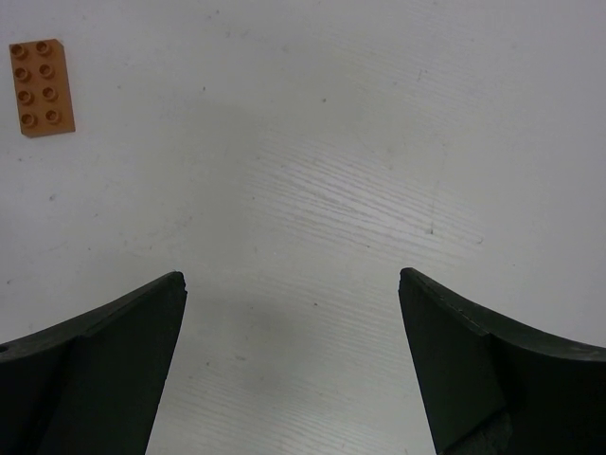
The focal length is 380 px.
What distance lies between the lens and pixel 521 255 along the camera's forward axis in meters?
0.276

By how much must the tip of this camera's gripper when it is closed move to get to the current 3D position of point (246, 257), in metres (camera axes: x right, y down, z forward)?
(-0.036, 0.000, 0.114)

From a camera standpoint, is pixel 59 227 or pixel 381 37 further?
pixel 381 37

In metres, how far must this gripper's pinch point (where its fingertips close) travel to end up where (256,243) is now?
0.119

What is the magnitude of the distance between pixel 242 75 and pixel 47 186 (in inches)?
6.20

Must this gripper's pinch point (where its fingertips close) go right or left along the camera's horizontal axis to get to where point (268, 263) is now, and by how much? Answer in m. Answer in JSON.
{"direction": "left", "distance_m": 0.020}

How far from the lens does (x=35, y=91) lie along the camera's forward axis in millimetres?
252

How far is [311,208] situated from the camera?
26.8cm

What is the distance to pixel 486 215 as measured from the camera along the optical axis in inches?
10.87

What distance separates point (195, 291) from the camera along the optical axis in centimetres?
25.9

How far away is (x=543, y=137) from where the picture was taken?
0.928ft

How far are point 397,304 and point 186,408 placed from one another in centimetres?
16.3

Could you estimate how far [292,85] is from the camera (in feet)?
0.895

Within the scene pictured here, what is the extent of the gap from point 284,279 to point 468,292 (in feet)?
0.440

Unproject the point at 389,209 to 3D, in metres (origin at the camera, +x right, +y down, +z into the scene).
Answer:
(0.061, -0.015, 0.272)

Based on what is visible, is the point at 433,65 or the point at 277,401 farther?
the point at 433,65

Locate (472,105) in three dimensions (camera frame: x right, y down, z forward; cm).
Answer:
(12.7, -9.4, 28.1)

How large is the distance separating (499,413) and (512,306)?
0.762 feet

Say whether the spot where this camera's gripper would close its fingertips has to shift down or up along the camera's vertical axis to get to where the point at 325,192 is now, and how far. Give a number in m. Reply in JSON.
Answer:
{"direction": "up", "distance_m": 0.046}

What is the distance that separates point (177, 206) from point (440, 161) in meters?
0.193

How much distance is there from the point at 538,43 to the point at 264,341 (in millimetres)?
307

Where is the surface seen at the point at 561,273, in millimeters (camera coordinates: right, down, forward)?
(192, 32, 277)

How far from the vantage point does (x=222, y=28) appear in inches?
10.71

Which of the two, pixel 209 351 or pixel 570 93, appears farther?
pixel 570 93

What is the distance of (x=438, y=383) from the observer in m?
0.105
